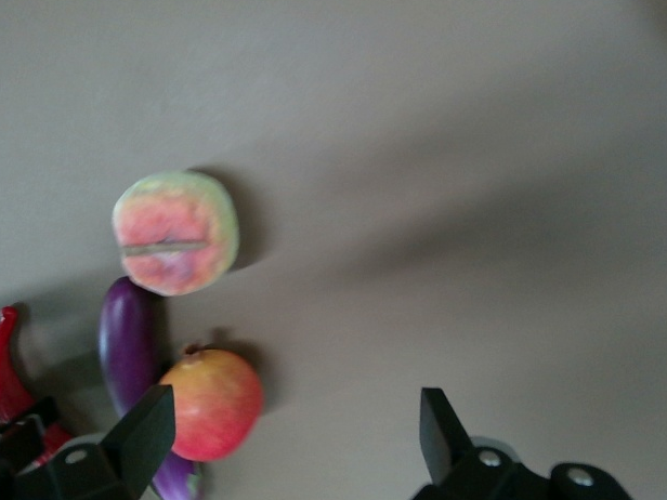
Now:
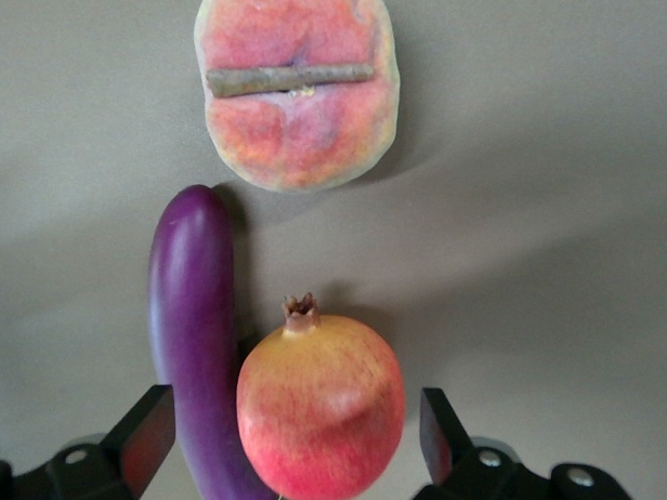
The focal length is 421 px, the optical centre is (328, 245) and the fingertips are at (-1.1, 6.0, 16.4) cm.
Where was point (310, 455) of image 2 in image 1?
[193, 434]
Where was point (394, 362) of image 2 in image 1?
[250, 378]
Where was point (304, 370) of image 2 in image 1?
[189, 388]
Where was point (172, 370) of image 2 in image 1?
[117, 388]
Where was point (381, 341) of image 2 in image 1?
[244, 365]
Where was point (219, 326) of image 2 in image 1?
[146, 360]
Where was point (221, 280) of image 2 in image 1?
[144, 333]
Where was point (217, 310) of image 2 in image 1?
[143, 351]
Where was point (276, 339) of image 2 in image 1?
[178, 368]
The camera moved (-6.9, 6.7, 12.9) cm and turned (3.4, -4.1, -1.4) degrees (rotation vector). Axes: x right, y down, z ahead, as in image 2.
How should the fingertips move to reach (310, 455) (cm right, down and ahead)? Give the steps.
Same point in image 1: (193, 434)
Lens distortion: small
Without the rotation = (193, 434) rotated by (-3.4, 4.1, 1.4) degrees = (217, 457)
Disparity in x = 217 - 310 = -93 px
Pixels from centre = 217 - 328 = -111 px
Depth = (focal length · move right - pixels from centre · move ahead) / disparity = (421 · (-6.9) - (-111) · 12.9) / (-93) = (-2904.9 - (-1431.9)) / (-93) = -1473 / (-93) = 15.8 cm
Right of the camera = (x - centre x) · depth / focal length = (310 - 328) · 15.8 / 421 = -0.7 cm
Down from the camera = (y - centre y) · depth / focal length = (455 - 245) · 15.8 / 421 = 7.9 cm
Offset = (right, down, depth) - fingertips = (-0.7, 7.9, 15.8) - (-1.1, 6.0, 16.4) = (0.4, 1.9, -0.6) cm
Between the fingers? no
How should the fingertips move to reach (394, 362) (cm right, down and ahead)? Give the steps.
Same point in image 1: (250, 378)
Lens distortion: small
Without the rotation = (250, 378) rotated by (-3.4, 4.1, 1.4) degrees = (276, 403)
Disparity in x = 276 - 394 = -118 px
Pixels from centre = 276 - 328 = -52 px
Depth = (focal length · move right - pixels from centre · move ahead) / disparity = (421 · (-6.9) - (-52) · 12.9) / (-118) = (-2904.9 - (-670.8)) / (-118) = -2234.1 / (-118) = 18.9 cm
Right of the camera = (x - centre x) · depth / focal length = (394 - 328) · 18.9 / 421 = 3.0 cm
Down from the camera = (y - centre y) · depth / focal length = (362 - 245) · 18.9 / 421 = 5.3 cm
Offset = (right, down, depth) - fingertips = (3.0, 5.3, 18.9) - (-1.1, 6.0, 16.4) = (4.1, -0.7, 2.5) cm
Between the fingers? no
